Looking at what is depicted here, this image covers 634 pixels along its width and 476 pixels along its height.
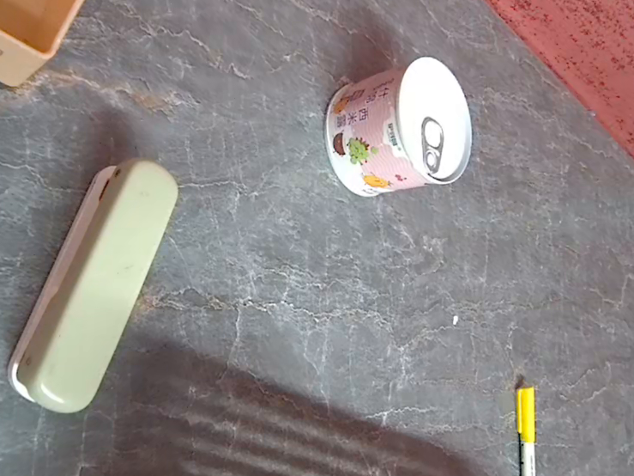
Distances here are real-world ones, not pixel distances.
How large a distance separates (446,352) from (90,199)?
302mm

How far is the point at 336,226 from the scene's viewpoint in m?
0.389

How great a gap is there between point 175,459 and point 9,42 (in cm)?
20.1

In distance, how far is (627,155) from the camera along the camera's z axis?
75.2 centimetres

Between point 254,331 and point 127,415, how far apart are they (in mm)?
85

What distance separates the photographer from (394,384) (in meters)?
0.417

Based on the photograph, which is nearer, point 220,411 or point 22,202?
point 22,202

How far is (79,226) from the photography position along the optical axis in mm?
254

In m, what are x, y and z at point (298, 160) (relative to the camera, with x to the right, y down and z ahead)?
(-0.014, -0.047, 0.369)

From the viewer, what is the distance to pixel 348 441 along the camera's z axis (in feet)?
1.256

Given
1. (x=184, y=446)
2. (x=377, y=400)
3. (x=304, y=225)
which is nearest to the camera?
(x=184, y=446)

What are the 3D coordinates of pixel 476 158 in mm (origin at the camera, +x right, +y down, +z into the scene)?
(134, -66, 518)

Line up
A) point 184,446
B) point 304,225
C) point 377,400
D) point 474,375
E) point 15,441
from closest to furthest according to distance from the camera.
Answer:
point 15,441 < point 184,446 < point 304,225 < point 377,400 < point 474,375

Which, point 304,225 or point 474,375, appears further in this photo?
point 474,375

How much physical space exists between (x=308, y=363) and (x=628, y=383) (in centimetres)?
48.0

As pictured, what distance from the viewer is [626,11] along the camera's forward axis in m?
0.585

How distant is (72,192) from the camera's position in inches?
10.36

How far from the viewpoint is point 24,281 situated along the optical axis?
0.805 ft

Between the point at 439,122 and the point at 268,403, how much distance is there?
193 millimetres

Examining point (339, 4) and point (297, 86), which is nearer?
point (297, 86)

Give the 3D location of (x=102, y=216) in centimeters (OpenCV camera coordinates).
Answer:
(-9.2, -0.9, 23.6)

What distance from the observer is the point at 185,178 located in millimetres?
309

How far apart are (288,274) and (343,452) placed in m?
0.112
